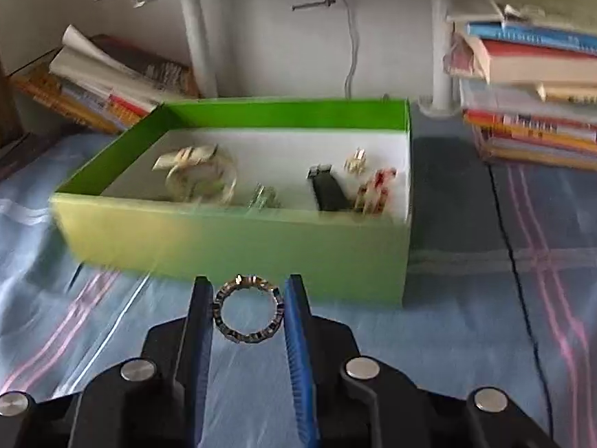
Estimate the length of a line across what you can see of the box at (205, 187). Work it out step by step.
Real size ~ 30.0 cm
Opposite edges: (70, 178), (410, 203)
Apparent size = sqrt((410 - 70)**2 + (203 - 178)**2) = 341 px
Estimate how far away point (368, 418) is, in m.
0.07
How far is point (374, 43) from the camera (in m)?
0.59
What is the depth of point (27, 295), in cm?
32.0
